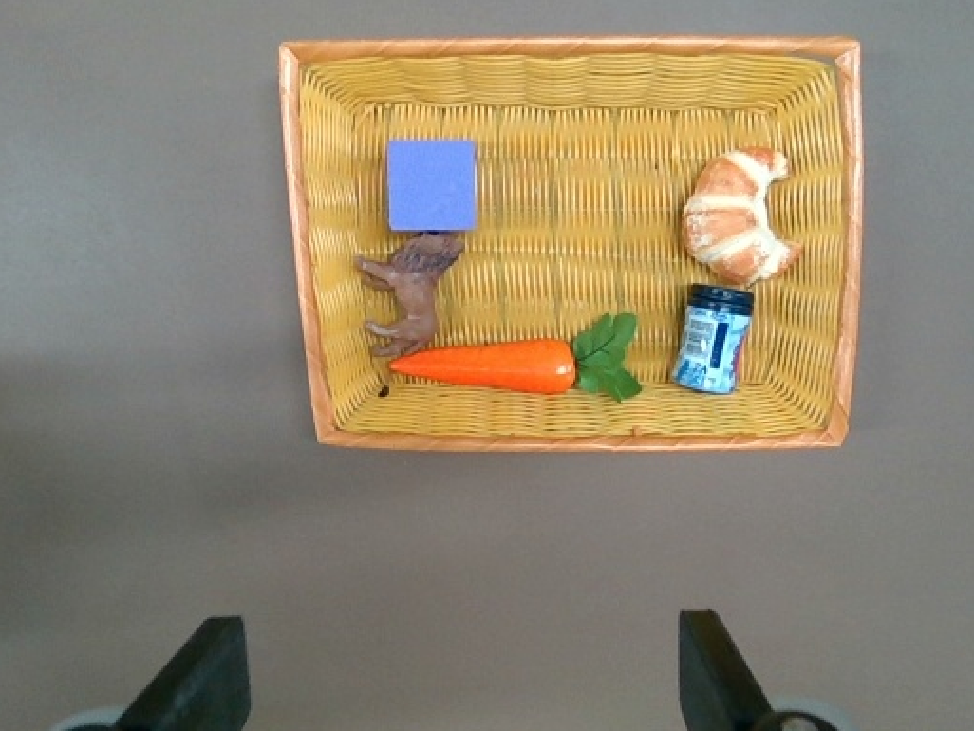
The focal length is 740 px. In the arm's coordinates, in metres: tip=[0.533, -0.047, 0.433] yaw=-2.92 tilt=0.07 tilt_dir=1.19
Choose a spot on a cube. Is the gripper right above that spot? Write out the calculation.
Cube: pixel (431, 173)
Going straight down, the gripper lands at: (516, 340)
Error right in the image ≈ -0.056 m
Error up in the image ≈ 0.125 m
Image right, in the arm's axes = (cos(yaw), sin(yaw)) = (cos(-2.92), sin(-2.92)) = (-0.976, -0.220)
Image up, in the arm's axes = (-sin(yaw), cos(yaw)) = (0.220, -0.976)
Move = error right * image right + error up * image up = -0.056 * (-0.976, -0.220) + 0.125 * (0.220, -0.976) = (0.082, -0.110) m
New position = tip + move = (0.533, -0.047) + (0.082, -0.110) = (0.615, -0.157) m
Length of the move = sqrt(0.082^2 + (-0.110)^2) = 0.137 m
Lined up (within 0.02 m)? 0.137 >= 0.02, so no
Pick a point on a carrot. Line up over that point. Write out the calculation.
Carrot: pixel (545, 367)
Going straight down, the gripper lands at: (516, 340)
Error right in the image ≈ 0.023 m
Error up in the image ≈ -0.018 m
Image right, in the arm's axes = (cos(yaw), sin(yaw)) = (cos(-2.92), sin(-2.92)) = (-0.976, -0.220)
Image up, in the arm's axes = (-sin(yaw), cos(yaw)) = (0.220, -0.976)
Move = error right * image right + error up * image up = 0.023 * (-0.976, -0.220) + (-0.018) * (0.220, -0.976) = (-0.026, 0.013) m
New position = tip + move = (0.533, -0.047) + (-0.026, 0.013) = (0.507, -0.034) m
Length of the move = sqrt((-0.026)^2 + 0.013^2) = 0.029 m
Already lined up (within 0.02 m)? 0.029 >= 0.02, so no
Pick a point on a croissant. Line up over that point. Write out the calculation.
Croissant: pixel (728, 234)
Going straight down, the gripper lands at: (516, 340)
Error right in the image ≈ 0.156 m
Error up in the image ≈ 0.081 m
Image right, in the arm's axes = (cos(yaw), sin(yaw)) = (cos(-2.92), sin(-2.92)) = (-0.976, -0.220)
Image up, in the arm's axes = (-sin(yaw), cos(yaw)) = (0.220, -0.976)
Move = error right * image right + error up * image up = 0.156 * (-0.976, -0.220) + 0.081 * (0.220, -0.976) = (-0.134, -0.113) m
New position = tip + move = (0.533, -0.047) + (-0.134, -0.113) = (0.399, -0.160) m
Length of the move = sqrt((-0.134)^2 + (-0.113)^2) = 0.175 m
Already lined up (within 0.02 m)? 0.175 >= 0.02, so no
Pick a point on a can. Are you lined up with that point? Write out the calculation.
Can: pixel (720, 310)
Going straight down, the gripper lands at: (516, 340)
Error right in the image ≈ 0.152 m
Error up in the image ≈ 0.025 m
Image right, in the arm's axes = (cos(yaw), sin(yaw)) = (cos(-2.92), sin(-2.92)) = (-0.976, -0.220)
Image up, in the arm's axes = (-sin(yaw), cos(yaw)) = (0.220, -0.976)
Move = error right * image right + error up * image up = 0.152 * (-0.976, -0.220) + 0.025 * (0.220, -0.976) = (-0.143, -0.058) m
New position = tip + move = (0.533, -0.047) + (-0.143, -0.058) = (0.390, -0.105) m
Length of the move = sqrt((-0.143)^2 + (-0.058)^2) = 0.154 m
Lined up (within 0.02 m)? 0.154 >= 0.02, so no
